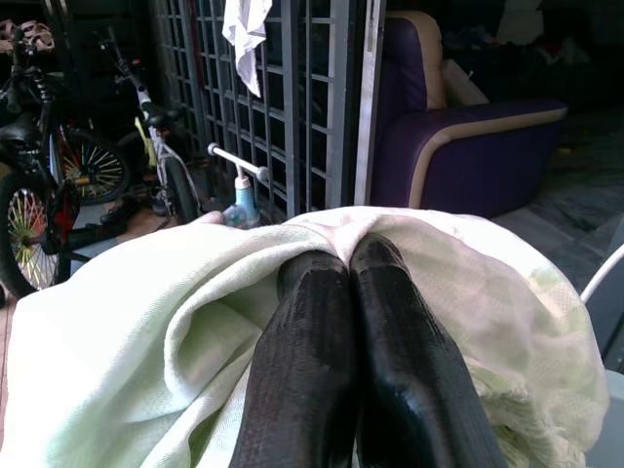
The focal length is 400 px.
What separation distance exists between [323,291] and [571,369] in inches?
3.51

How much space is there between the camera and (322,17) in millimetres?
1040

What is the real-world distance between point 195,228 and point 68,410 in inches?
1.97

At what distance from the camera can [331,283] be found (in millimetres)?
74

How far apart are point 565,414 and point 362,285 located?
7.7 centimetres

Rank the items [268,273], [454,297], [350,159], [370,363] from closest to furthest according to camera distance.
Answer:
[370,363]
[268,273]
[454,297]
[350,159]

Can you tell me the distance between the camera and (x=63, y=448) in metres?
0.076

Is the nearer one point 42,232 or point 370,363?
point 370,363

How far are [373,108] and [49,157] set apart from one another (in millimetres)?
1121

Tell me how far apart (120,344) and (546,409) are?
107 millimetres

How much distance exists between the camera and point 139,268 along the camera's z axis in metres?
0.094

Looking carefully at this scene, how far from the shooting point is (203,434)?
0.268 feet

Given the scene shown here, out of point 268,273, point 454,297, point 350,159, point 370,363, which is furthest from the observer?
point 350,159

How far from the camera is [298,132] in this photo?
3.907 ft

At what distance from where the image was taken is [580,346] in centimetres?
11.7

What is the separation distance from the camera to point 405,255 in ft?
0.347

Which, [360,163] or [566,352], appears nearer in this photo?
[566,352]

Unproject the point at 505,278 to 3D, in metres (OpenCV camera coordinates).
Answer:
(0.056, 0.015, 0.113)

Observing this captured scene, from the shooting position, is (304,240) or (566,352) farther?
(566,352)

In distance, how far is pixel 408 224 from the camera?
0.354 ft

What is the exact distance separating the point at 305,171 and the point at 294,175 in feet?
0.121

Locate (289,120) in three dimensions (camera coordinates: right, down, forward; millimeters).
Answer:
(-67, -318, 1181)

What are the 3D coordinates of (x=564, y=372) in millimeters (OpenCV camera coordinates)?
(72, 42, 112)
